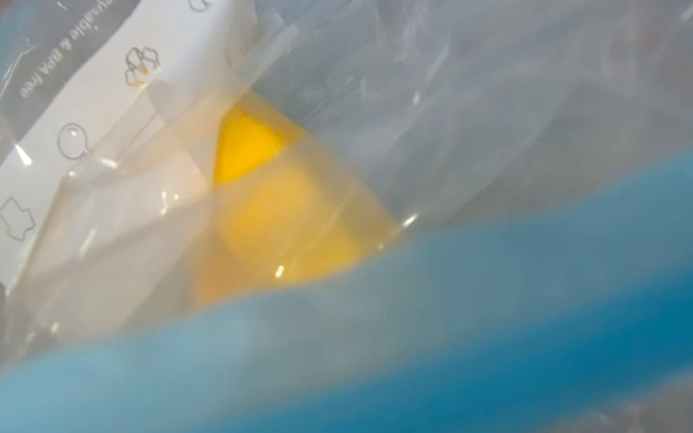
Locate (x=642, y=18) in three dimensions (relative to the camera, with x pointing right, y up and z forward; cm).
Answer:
(10.0, 6.1, 14.6)

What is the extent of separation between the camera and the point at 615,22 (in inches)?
5.91

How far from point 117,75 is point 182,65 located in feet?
0.061

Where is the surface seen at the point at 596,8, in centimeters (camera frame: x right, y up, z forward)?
(8.9, 6.8, 15.5)

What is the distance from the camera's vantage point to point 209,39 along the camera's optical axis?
0.442 ft

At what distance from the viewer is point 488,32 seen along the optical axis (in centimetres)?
17.4

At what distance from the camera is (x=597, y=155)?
0.453 ft

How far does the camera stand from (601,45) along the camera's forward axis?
150mm

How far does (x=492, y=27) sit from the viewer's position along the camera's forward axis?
174mm

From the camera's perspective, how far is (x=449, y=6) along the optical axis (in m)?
0.187

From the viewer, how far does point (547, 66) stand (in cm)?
15.8

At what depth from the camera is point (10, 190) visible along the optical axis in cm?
14.2

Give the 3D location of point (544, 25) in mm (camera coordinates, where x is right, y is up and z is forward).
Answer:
(73, 65, 163)

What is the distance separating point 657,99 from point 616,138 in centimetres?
1.6

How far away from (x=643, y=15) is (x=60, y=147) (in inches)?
7.32
